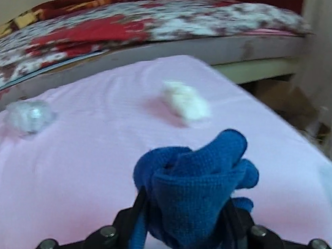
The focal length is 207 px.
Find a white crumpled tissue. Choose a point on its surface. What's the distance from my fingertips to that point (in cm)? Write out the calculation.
Where the fingertips would meet: pixel (182, 193), depth ≈ 13.1 cm
White crumpled tissue: pixel (187, 104), depth ≈ 29.1 cm
Forward = object depth - fingertip depth = 29.1 - 13.1 = 16.0 cm
Right of the fingertips ≈ 0.7 cm
Down from the fingertips ≈ -8.6 cm
Straight-line distance = √(forward² + right² + down²) = √(16.0² + 0.7² + (-8.6)²) = 18.2 cm
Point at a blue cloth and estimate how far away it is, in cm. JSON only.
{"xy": [199, 190], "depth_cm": 8.2}
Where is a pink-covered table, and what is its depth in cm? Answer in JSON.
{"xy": [53, 180], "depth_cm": 22.2}
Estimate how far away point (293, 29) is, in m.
0.708
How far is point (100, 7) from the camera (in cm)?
84.8
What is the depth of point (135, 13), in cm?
58.8
